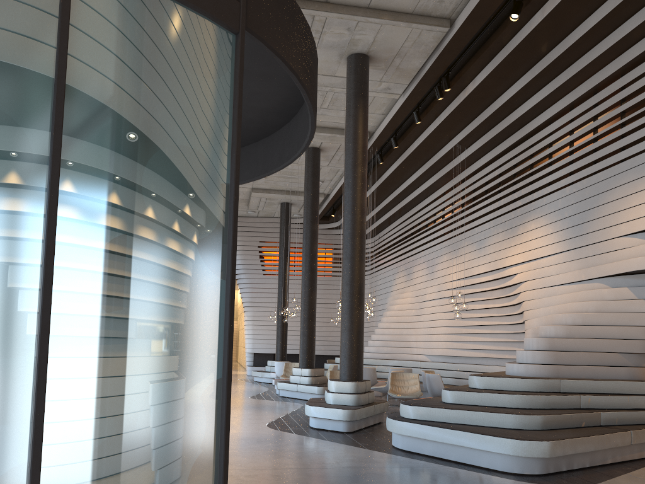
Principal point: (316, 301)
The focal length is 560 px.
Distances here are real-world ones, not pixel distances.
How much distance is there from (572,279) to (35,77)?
28.2 feet

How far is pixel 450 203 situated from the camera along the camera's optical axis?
13.8m

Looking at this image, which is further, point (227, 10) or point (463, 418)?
point (463, 418)

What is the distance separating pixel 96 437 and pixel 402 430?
5441mm

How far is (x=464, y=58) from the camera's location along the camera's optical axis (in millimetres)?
9256

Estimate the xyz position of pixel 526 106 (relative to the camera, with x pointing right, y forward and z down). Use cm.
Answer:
(366, 964, -339)

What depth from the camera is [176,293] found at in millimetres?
1825

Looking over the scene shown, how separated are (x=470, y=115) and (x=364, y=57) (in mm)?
2792

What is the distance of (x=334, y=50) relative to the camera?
899cm

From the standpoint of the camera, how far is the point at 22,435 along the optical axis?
5.00 ft

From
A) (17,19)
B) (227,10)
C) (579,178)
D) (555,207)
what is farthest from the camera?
(555,207)

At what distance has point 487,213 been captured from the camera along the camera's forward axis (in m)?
11.9

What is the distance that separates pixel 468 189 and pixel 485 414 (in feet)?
25.4

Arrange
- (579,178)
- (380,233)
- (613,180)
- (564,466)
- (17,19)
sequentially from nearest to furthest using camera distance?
(17,19) → (564,466) → (613,180) → (579,178) → (380,233)

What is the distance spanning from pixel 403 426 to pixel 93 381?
17.9ft

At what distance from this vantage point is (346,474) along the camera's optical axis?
5398mm

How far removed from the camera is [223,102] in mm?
2005

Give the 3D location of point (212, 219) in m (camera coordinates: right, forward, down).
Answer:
(-0.36, 1.95, -0.29)

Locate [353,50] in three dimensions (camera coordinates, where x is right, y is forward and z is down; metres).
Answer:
(0.60, 8.97, -4.06)

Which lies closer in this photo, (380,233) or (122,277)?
(122,277)

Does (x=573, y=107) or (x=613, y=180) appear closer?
(x=613, y=180)

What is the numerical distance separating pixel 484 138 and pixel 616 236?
4.22m

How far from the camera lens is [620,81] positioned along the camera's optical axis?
7.96m
